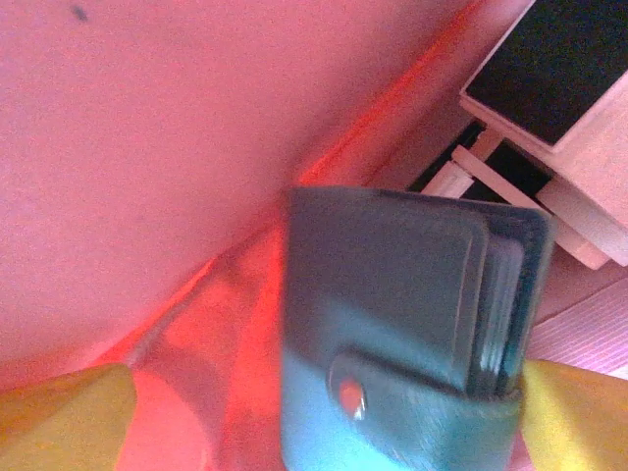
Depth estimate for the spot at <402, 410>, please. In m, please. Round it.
0.08 m
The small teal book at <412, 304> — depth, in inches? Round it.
3 in
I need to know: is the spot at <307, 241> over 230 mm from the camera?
nope
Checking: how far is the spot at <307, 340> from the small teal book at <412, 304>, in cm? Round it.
3 cm
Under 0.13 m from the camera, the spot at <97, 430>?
yep
